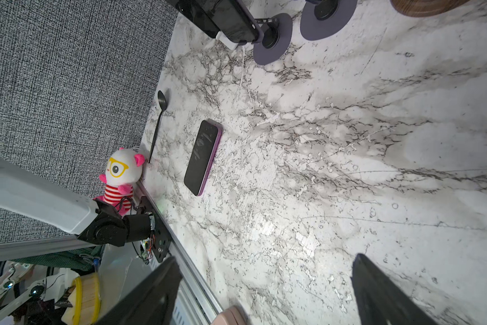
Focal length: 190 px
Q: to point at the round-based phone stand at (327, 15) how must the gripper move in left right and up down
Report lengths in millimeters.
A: 98mm to the right, 140mm up
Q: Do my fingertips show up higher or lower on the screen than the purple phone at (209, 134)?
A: lower
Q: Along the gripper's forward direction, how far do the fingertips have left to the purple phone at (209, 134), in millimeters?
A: 310mm
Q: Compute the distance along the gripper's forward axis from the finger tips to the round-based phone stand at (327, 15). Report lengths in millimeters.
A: 261mm
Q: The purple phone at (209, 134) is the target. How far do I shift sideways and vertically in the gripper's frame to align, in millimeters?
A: 102mm to the left, 42mm down
